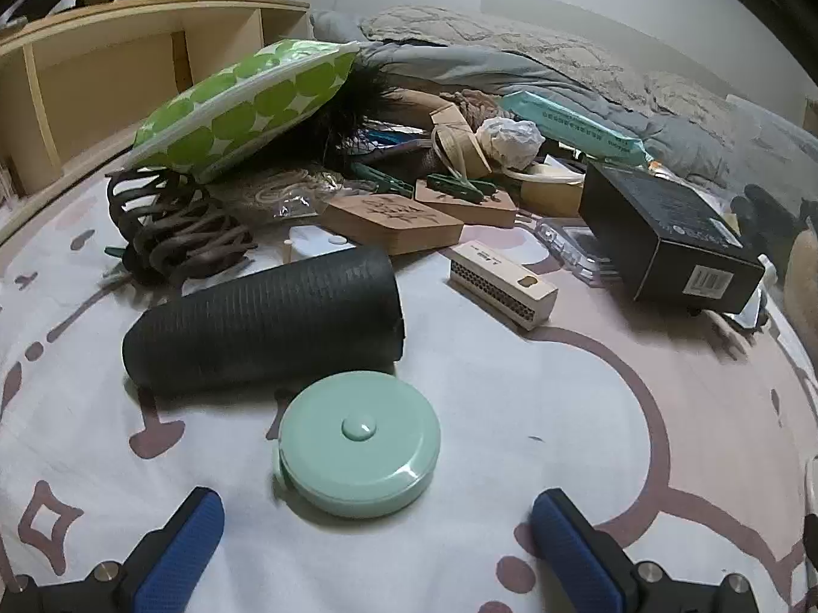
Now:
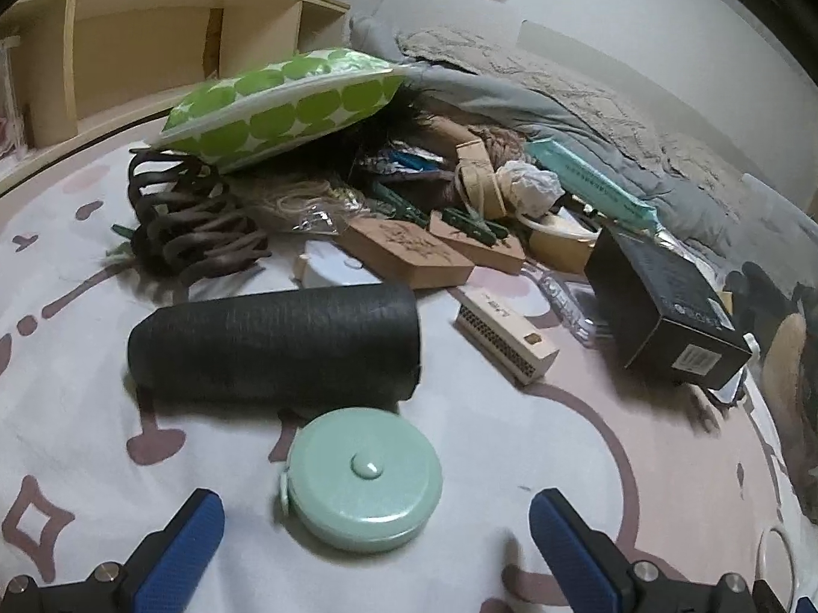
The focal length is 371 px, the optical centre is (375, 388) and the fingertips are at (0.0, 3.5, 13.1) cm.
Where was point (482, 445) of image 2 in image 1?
[486, 396]
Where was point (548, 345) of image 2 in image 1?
[545, 285]
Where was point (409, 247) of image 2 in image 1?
[391, 215]
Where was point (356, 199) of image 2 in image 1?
[336, 181]
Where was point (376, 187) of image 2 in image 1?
[356, 168]
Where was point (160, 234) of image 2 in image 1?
[145, 244]
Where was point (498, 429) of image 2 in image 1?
[502, 378]
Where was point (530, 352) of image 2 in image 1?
[527, 295]
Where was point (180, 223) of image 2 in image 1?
[163, 230]
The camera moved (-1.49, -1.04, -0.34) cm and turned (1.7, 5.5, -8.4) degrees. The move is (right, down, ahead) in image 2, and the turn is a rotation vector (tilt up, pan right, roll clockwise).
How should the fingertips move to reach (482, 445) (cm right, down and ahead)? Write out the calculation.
In image 1: (486, 396)
Lens distortion: small
Corrected for the turn = (486, 396) rotated by (-1.7, -5.5, 8.4) degrees = (445, 420)
Parallax in x = 445 - 482 = -37 px
Pixels from centre = 445 - 375 = 70 px
Depth = (focal length * move right - pixels from centre * move ahead) / parallax = (371 * (-1.49) - 70 * (-0.34)) / (-37) = (-552.79 - (-23.8)) / (-37) = -528.99 / (-37) = 14.3 cm
Right of the camera ~ 4.3 cm
Down from the camera ~ 2.3 cm
From the fingertips = (right, down, depth) - fingertips = (4.3, 2.3, 14.3) - (0.0, 3.5, 13.1) = (4.3, -1.2, 1.2) cm
Between the fingers? maybe
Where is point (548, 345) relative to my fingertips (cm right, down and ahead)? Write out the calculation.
In image 1: (545, 285)
Lens distortion: too large to triangulate
Depth ~ 16.4 cm
Right of the camera ~ 8.4 cm
Down from the camera ~ -2.1 cm
From the fingertips = (right, down, depth) - fingertips = (8.4, -2.1, 16.4) - (0.0, 3.5, 13.1) = (8.4, -5.6, 3.3) cm
Between the fingers? no
